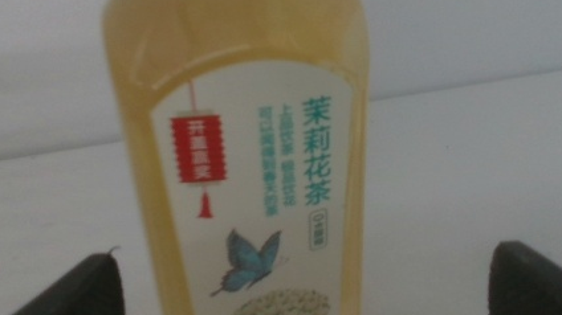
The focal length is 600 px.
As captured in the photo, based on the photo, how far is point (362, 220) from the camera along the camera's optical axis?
27.8 centimetres

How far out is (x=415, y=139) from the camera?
0.328 m

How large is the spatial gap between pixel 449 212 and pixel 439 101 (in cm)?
10.5

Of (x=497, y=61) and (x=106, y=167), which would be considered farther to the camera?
(x=497, y=61)

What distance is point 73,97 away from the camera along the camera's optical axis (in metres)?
0.326

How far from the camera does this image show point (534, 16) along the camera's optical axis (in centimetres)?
35.5

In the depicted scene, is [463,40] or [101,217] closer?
[101,217]

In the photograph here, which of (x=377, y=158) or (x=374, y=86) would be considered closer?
(x=377, y=158)

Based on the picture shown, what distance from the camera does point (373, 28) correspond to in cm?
33.8

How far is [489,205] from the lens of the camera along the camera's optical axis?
282mm

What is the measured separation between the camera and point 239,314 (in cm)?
23.6

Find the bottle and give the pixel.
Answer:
(239, 152)

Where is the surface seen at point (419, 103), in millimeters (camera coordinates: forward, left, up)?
(361, -84, 32)

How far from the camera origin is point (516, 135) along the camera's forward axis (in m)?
0.329

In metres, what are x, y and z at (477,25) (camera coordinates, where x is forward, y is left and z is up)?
(0.351, -0.115, 0.078)

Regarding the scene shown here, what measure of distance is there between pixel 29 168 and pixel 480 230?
0.751ft

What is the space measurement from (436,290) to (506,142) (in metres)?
0.119

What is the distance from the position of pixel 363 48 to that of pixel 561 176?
125mm
